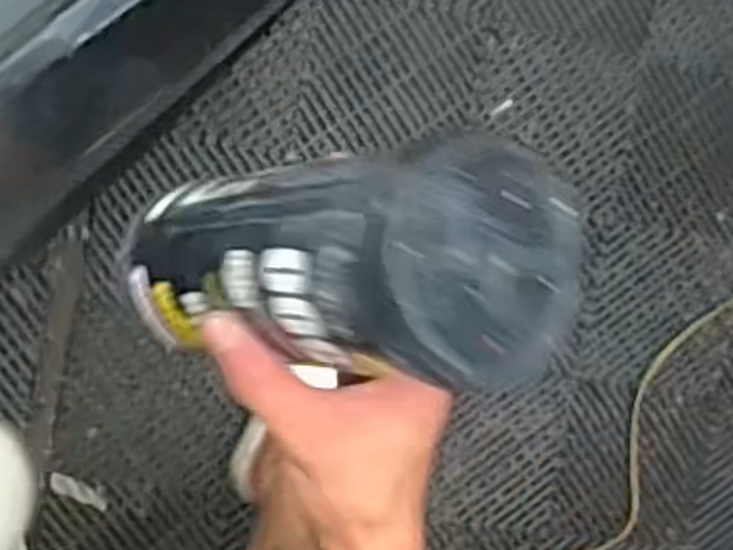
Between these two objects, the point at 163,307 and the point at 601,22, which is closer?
the point at 163,307

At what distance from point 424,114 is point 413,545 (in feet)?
2.718

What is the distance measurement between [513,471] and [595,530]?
5.33 inches

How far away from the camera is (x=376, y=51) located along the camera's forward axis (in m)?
1.177

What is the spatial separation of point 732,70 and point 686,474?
1.712 feet

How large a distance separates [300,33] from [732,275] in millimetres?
624

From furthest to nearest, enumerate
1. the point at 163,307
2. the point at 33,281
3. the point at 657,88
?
the point at 657,88
the point at 33,281
the point at 163,307

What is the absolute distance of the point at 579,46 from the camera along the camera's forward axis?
3.978 feet

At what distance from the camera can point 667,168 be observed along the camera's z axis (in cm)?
125.6

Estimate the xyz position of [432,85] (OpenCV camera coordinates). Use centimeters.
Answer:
(7.7, -22.2, 119.0)

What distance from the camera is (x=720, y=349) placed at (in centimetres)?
130.3

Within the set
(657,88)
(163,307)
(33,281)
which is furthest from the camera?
(657,88)

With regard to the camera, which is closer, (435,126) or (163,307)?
(163,307)

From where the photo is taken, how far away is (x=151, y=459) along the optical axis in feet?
3.873

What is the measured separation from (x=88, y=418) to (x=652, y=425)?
0.702 meters

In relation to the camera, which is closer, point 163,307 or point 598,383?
point 163,307

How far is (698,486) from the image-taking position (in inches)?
52.55

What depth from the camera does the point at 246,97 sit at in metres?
1.155

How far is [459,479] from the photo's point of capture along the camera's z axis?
4.220 ft

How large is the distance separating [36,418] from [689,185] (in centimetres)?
82.8

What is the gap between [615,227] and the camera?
4.130 feet

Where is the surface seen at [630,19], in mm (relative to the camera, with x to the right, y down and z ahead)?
(318, -308, 1223)

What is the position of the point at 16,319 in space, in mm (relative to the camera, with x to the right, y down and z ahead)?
(-387, 49, 1130)
